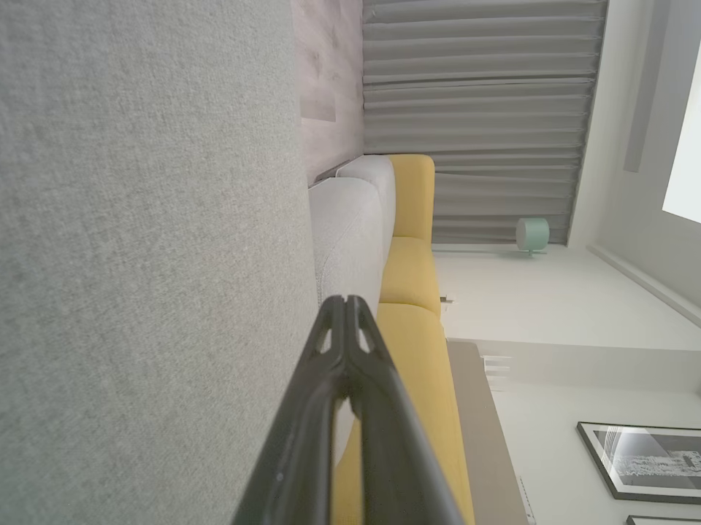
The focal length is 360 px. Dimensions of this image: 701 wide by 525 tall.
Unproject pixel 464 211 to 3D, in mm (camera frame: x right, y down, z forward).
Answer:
(1160, -528, 3709)

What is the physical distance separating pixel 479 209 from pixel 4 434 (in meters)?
3.898

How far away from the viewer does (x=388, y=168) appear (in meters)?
2.332

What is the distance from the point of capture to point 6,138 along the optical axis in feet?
0.313

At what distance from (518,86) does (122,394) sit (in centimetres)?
389.6

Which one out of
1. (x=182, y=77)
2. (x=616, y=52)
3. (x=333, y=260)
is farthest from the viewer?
(x=616, y=52)

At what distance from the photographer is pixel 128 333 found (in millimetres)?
137

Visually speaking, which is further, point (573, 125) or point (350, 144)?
point (573, 125)

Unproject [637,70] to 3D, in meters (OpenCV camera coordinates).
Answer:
(2.460, -1.652, 3.057)

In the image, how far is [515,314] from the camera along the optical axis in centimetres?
229.8

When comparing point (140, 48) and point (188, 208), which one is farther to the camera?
point (188, 208)

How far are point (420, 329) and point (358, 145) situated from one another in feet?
7.073

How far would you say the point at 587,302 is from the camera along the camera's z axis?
244.6 centimetres

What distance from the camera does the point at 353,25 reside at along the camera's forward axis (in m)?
2.824

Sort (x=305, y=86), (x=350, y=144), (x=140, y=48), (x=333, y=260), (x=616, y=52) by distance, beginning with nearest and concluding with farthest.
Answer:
1. (x=140, y=48)
2. (x=333, y=260)
3. (x=305, y=86)
4. (x=350, y=144)
5. (x=616, y=52)

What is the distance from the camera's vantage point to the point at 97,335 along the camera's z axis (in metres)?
0.124

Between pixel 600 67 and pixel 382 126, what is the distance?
1.933 meters

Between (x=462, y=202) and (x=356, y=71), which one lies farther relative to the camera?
(x=462, y=202)

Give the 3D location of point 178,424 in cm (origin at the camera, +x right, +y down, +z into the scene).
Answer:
(-8.3, 7.8, 16.5)

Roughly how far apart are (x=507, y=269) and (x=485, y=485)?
2.217 meters

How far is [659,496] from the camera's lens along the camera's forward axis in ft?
4.494

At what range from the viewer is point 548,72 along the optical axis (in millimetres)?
3207

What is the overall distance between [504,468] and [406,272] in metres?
1.158
